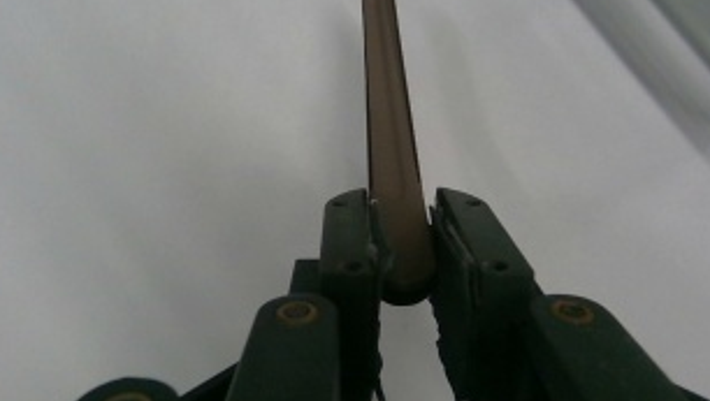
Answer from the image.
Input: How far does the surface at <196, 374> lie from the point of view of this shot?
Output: 153 mm.
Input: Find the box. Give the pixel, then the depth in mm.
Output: Not found.
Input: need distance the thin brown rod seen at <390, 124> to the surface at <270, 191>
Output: 57 mm.
